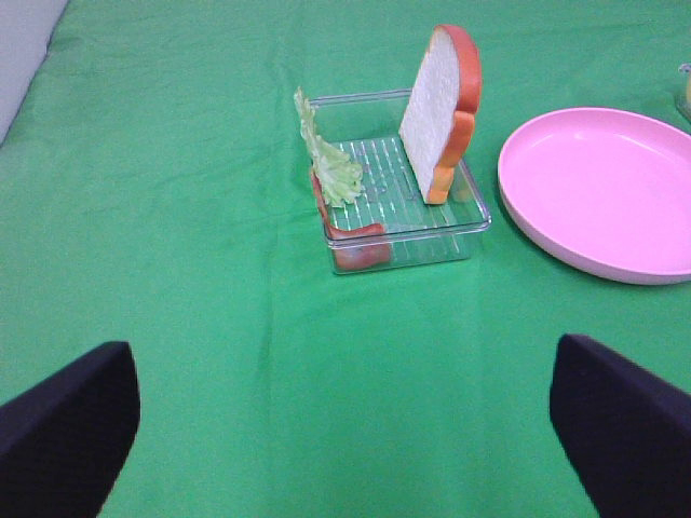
The forward distance from the fingertips along the gripper's axis to the lettuce is 15.5 in.
